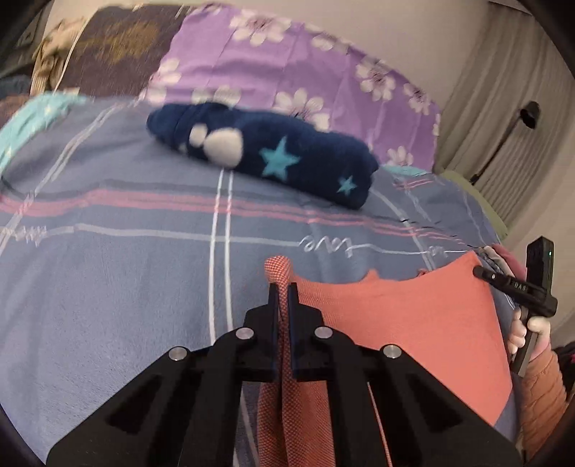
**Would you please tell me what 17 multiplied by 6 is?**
17 multiplied by 6 is 102.

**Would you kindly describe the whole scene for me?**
A bed with a blue striped cover has a purple flowered pillow and a dark blue cushion with stars on it. In the foreground, a black gripper is at a salmon-pink piece of fabric, and a hand with another black device is at the right edge. A curtain hangs in the background.

**Give me the range from the camera to the purple flowered pillow at 288,72. Give it in mm.**
698

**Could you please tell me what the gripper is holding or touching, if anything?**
A salmon-pink cloth or garment.

**the depth at the salmon-pink garment at 413,323, in mm?**
179

**Between the purple flowered pillow at 288,72 and the blue plaid bedspread at 108,280, what's the distance, in mm?**
894

**Give me the depth of the blue plaid bedspread at 108,280. Give it in mm.**
129

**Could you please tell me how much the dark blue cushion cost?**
I can't tell from the photo.

